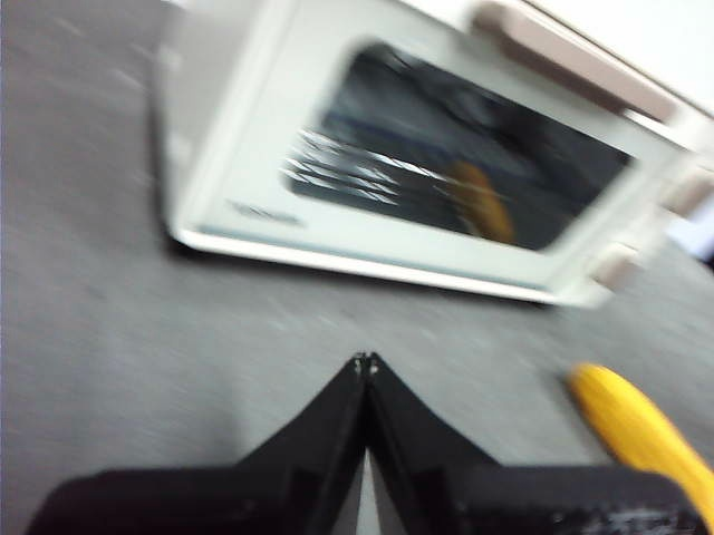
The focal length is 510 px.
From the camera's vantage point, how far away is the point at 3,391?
18.9 cm

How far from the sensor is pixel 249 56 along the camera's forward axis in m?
0.209

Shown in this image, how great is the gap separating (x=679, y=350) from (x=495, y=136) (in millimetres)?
427

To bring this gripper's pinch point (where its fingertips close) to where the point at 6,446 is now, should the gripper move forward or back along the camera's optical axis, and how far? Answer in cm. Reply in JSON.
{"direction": "forward", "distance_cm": 5.3}

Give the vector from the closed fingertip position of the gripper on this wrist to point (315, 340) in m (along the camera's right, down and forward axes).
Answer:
(-0.030, 0.012, 0.168)

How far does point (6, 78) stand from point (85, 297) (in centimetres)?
20.0

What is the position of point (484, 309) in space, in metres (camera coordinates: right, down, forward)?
(0.098, 0.034, 0.414)

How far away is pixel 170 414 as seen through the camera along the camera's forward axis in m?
0.214

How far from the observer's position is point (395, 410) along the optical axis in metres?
0.097

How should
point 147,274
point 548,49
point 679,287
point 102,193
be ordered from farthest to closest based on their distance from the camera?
point 679,287
point 102,193
point 147,274
point 548,49

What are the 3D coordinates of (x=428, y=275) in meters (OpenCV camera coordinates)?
(0.044, 0.005, 0.347)

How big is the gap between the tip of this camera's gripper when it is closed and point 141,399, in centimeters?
13.3

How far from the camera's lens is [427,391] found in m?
0.306

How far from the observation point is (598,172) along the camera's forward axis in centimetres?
32.6

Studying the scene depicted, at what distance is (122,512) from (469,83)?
24.3 cm

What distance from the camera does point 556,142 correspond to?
0.296 metres

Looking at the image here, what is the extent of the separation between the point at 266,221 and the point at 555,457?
0.231m

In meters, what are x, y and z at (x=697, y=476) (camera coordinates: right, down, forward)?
(0.204, 0.128, 0.311)

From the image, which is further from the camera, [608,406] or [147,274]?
[608,406]

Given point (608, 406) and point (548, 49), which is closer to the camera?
point (548, 49)

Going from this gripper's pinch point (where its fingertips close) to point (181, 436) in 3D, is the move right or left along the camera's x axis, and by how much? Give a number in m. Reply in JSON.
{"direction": "left", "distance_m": 0.077}

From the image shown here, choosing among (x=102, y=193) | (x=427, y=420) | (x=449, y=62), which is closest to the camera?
(x=427, y=420)

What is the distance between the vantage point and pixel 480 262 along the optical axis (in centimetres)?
35.7

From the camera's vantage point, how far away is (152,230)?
0.292 m

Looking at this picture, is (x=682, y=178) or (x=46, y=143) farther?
(x=682, y=178)

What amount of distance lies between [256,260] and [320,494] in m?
0.257

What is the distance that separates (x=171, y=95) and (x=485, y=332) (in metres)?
0.275
